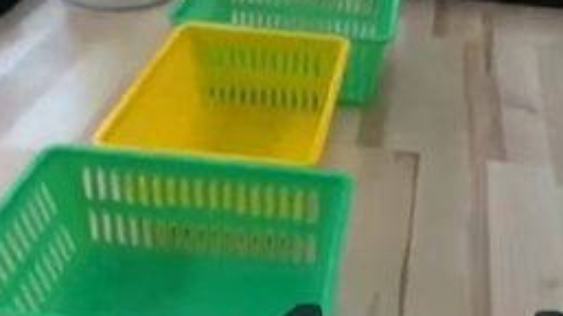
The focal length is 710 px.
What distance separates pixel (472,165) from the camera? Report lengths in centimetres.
44.6 centimetres.

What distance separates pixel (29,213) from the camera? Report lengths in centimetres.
34.1 centimetres.

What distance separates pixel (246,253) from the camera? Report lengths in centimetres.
36.6 centimetres.

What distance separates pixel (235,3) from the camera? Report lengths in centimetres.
58.8 centimetres.

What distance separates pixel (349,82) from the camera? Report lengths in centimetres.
49.9 centimetres.

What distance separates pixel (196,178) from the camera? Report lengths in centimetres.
35.2 centimetres.

